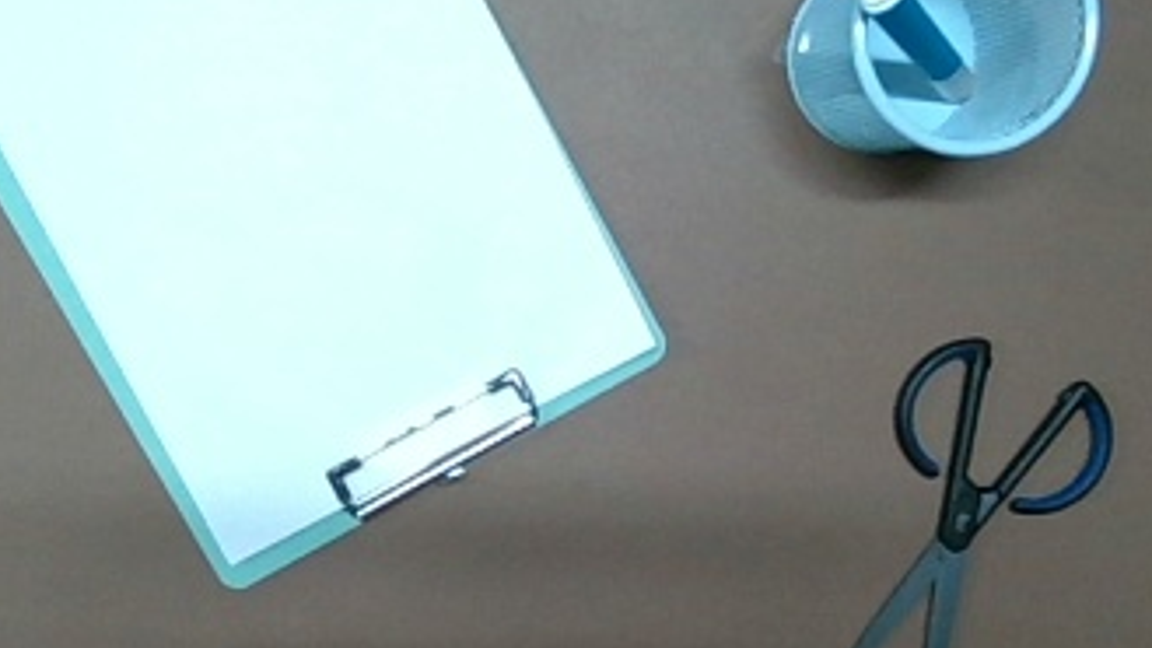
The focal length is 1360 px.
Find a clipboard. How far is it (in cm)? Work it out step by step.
Location: (260, 145)
Edges: (45, 280), (500, 25)
Apparent size = √((500 - 45)² + (280 - 25)²) = 522 px
Physical size ≈ 22.2 cm
Distance from the camera = focal length × physical size / apparent size = 1360 × 22.2 / 522 = 57.8 cm
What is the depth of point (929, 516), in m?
0.598
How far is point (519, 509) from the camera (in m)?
0.597
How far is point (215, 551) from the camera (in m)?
0.596
